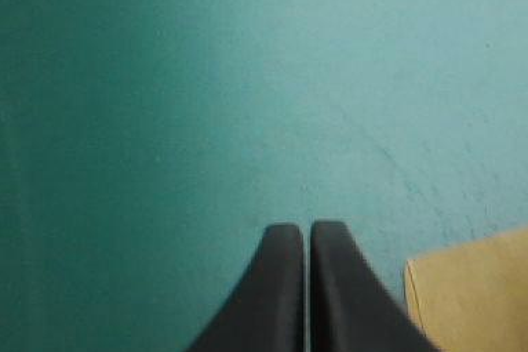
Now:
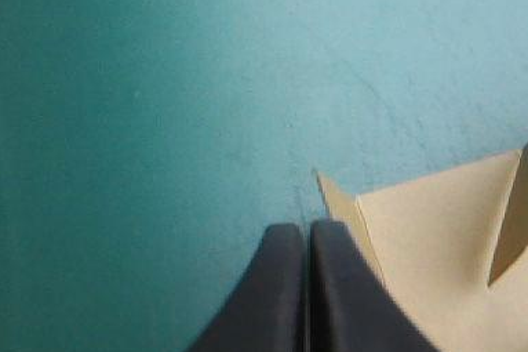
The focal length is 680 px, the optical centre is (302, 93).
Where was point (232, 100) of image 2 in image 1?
[250, 165]
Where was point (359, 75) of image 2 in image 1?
[375, 141]
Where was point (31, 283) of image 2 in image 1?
[46, 348]
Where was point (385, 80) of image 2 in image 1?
[401, 147]
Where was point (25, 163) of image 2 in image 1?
[46, 226]
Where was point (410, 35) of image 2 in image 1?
[425, 102]
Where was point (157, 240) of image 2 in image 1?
[173, 306]
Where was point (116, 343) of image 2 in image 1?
out of view
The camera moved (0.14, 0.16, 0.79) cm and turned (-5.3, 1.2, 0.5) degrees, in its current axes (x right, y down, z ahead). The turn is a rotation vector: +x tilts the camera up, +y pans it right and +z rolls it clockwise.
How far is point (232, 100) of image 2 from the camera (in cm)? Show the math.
In image 1: (250, 165)
Lens distortion: small
Corrected for the turn = (250, 165) rotated by (5.3, -1.2, -0.5) degrees = (236, 102)
Parallax in x = 236 - 232 = 4 px, too small to triangulate
Depth by eye ~ 39.6 cm
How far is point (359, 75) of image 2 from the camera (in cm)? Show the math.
In image 1: (375, 141)
Lens distortion: small
Corrected for the turn = (375, 141) rotated by (5.3, -1.2, -0.5) degrees = (361, 77)
Parallax in x = 361 - 359 = 2 px, too small to triangulate
Depth by eye ~ 40.4 cm
